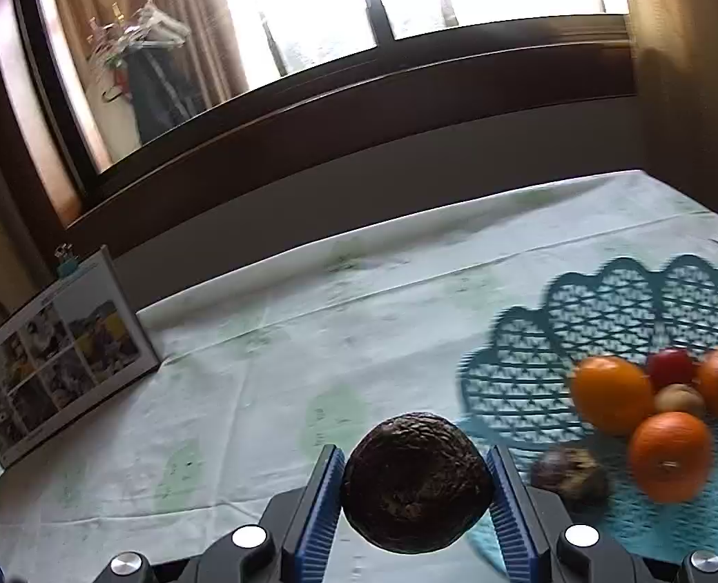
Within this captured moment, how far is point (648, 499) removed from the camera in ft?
0.454

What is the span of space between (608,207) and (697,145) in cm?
43.8

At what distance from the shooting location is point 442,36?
700 mm

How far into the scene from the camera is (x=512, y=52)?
0.621 metres

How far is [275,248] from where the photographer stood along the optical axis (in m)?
0.779

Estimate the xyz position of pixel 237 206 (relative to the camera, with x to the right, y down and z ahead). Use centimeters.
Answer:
(-22.3, -15.8, 74.4)

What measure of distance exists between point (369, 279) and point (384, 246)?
2.23 inches

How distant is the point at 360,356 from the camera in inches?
12.23

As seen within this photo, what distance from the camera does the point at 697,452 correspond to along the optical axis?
119 mm

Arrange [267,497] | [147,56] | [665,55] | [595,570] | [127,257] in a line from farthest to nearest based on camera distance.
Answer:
[147,56] → [127,257] → [665,55] → [267,497] → [595,570]

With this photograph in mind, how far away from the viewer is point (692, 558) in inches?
1.93

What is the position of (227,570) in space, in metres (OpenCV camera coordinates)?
(-0.025, 0.048, 0.061)

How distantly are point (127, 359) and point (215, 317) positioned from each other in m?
0.111

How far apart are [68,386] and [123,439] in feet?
0.439

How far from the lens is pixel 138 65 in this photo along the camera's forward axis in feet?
4.623

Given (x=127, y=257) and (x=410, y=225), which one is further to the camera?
(x=127, y=257)

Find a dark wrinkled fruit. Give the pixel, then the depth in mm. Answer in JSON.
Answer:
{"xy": [416, 499], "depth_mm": 99}

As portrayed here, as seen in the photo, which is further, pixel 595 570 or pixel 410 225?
pixel 410 225
